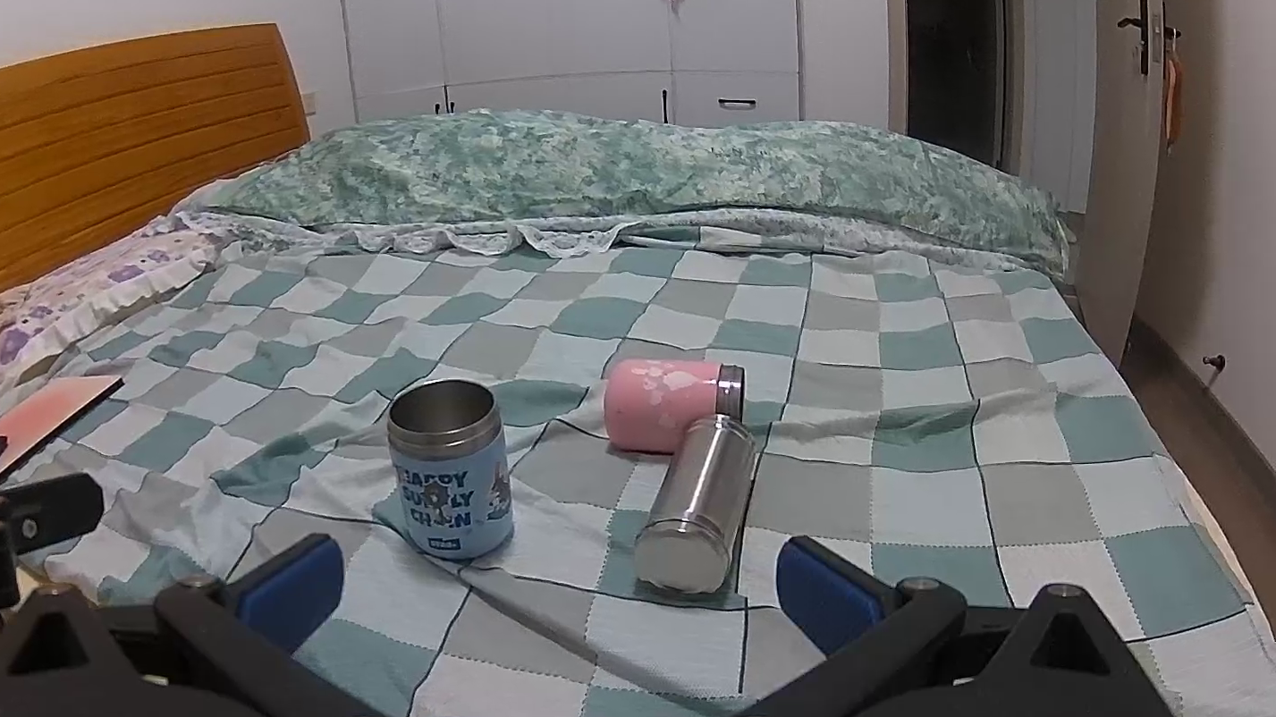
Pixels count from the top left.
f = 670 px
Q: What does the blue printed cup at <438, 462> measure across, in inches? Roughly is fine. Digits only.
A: 3
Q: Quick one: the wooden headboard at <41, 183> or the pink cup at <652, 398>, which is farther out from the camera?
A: wooden headboard
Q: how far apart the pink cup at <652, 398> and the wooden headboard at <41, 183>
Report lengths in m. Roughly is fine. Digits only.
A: 1.49
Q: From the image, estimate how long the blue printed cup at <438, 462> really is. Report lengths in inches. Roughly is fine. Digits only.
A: 5
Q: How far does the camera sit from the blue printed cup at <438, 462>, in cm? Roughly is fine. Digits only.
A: 42
